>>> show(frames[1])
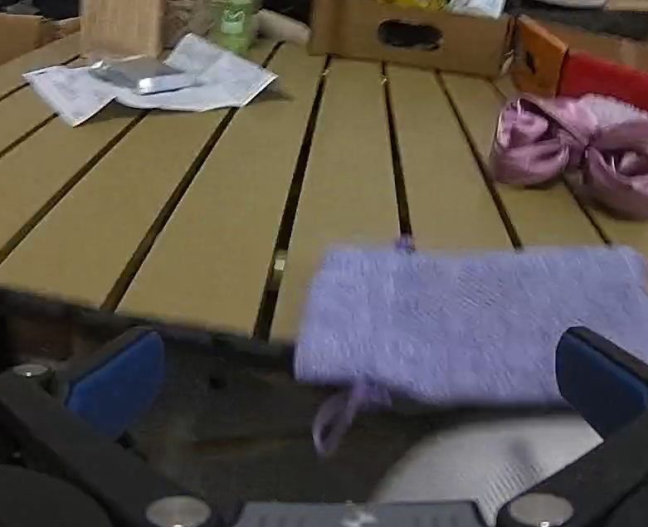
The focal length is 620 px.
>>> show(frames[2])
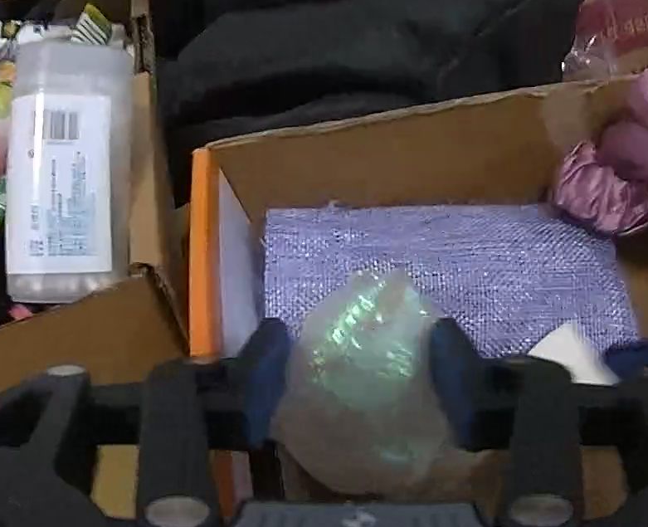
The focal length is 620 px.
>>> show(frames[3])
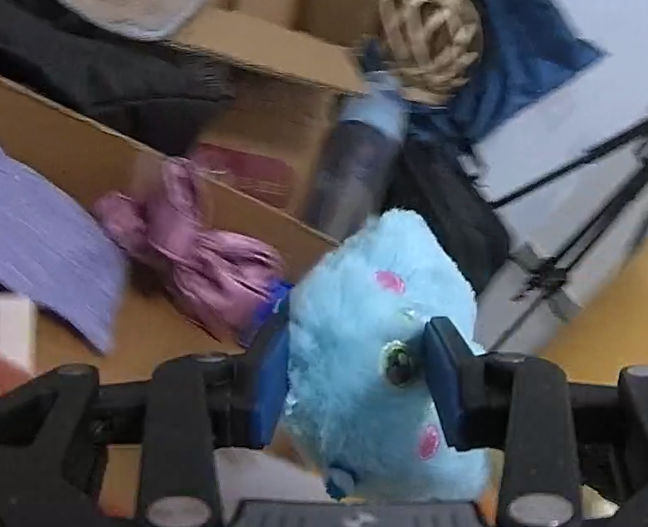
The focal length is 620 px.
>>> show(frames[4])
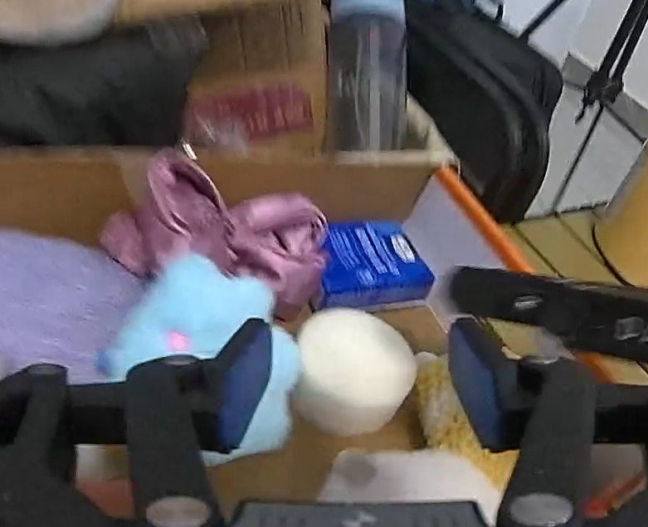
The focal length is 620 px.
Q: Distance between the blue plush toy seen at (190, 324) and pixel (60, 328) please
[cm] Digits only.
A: 6
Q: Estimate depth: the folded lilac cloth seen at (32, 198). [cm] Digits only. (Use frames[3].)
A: 29
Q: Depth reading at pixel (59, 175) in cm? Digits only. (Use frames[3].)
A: 33
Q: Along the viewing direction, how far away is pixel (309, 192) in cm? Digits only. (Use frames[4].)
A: 35
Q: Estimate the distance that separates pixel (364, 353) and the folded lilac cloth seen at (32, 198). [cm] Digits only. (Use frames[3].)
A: 22
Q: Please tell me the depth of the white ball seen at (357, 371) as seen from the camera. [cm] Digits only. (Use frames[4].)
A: 28
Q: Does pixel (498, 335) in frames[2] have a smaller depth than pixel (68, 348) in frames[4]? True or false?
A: true
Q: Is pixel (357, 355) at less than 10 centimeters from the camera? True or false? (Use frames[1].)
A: false
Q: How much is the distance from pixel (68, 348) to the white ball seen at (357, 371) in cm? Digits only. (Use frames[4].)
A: 13
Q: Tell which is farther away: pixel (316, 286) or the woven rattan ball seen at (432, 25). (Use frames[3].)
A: woven rattan ball seen at (432, 25)
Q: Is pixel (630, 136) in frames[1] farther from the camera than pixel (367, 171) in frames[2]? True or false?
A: true
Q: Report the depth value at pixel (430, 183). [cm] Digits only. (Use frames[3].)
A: 61
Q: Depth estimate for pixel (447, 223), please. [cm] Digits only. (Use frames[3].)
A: 55
